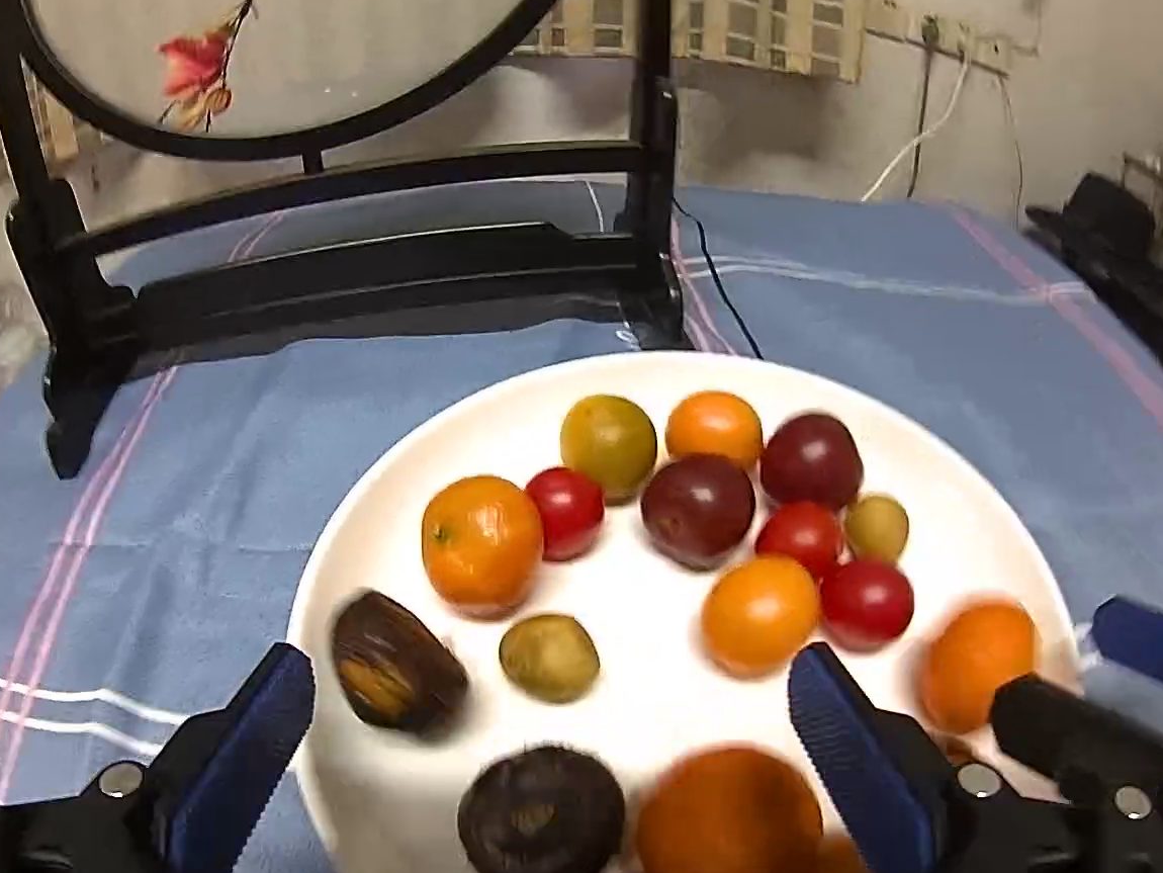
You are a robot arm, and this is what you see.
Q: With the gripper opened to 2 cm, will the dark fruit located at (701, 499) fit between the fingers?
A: Nope
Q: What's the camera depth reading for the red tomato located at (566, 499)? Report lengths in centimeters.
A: ~20.8 cm
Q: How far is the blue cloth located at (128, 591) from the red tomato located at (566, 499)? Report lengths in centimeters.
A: ~18.4 cm
